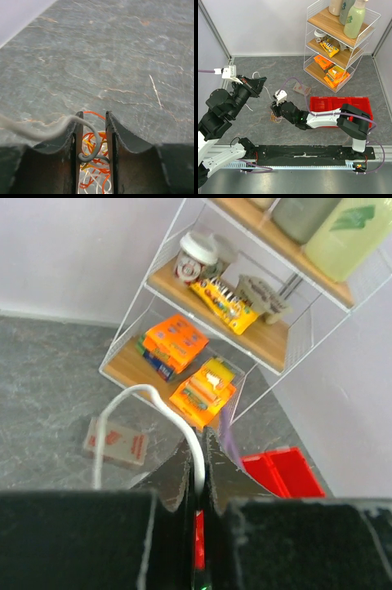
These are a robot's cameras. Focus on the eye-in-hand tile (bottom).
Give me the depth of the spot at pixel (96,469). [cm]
Approximately 54.4 cm.

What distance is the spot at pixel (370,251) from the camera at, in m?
Approximately 0.462 m.

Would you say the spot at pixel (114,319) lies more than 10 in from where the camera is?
Yes.

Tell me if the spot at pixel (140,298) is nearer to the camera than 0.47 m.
No.

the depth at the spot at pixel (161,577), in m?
Approximately 0.044 m.

